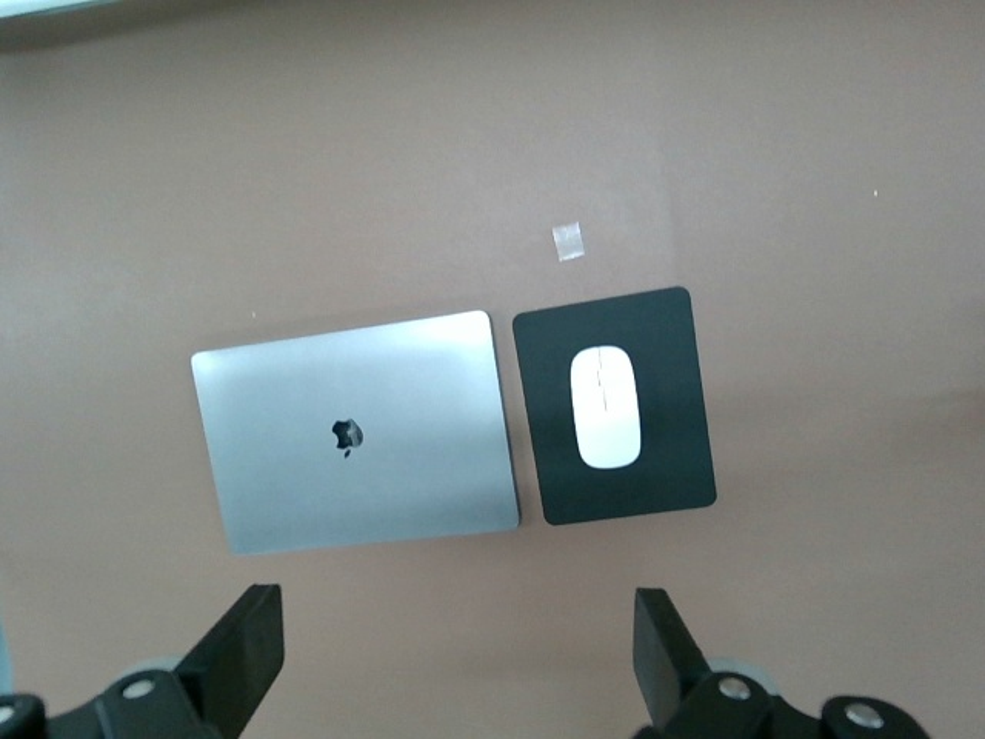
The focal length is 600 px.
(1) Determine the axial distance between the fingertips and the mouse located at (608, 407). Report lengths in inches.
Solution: 15.7 in
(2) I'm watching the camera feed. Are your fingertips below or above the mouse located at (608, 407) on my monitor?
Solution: Below
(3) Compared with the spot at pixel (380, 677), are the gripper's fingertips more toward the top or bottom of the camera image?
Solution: Top
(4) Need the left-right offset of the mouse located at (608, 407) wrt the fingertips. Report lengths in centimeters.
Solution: Right 11.4 cm
